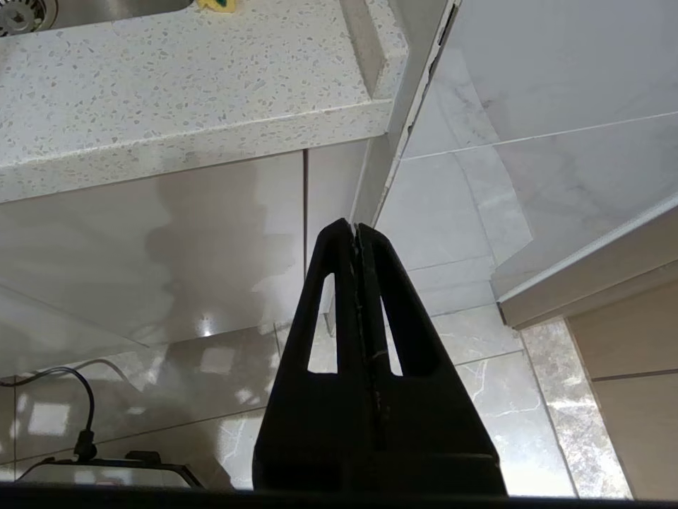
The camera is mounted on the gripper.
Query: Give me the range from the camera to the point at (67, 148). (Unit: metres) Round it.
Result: Approx. 0.27 metres
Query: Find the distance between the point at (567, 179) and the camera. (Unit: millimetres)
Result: Approx. 488 millimetres
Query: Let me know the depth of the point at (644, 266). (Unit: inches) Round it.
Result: Approx. 28 inches
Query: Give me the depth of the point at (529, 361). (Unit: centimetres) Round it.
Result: Approx. 117 centimetres
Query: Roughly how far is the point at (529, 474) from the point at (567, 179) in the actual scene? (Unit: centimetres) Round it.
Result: Approx. 87 centimetres
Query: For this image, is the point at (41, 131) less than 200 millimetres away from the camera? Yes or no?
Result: No
